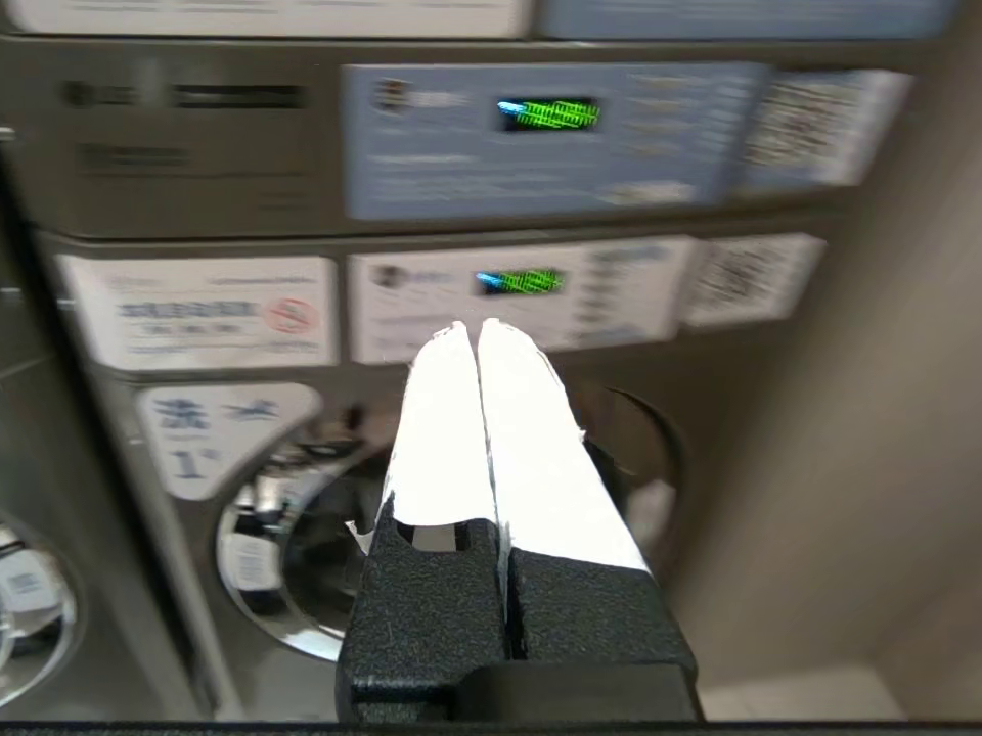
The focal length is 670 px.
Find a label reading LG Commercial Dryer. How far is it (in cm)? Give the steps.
Position in the image: (196, 313)
Edge pixels: (76, 313), (334, 314)
Size in the image = √((334 − 76)² + (314 − 313)²) = 258 px
True size ≈ 19.6 cm
Distance from the camera = focal length × true size / size in the image = 670 × 19.6 / 258 = 50.9 cm
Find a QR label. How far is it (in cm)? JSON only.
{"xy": [756, 272], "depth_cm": 62.1}
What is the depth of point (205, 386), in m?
0.566
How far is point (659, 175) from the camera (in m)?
0.517
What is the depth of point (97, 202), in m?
0.450
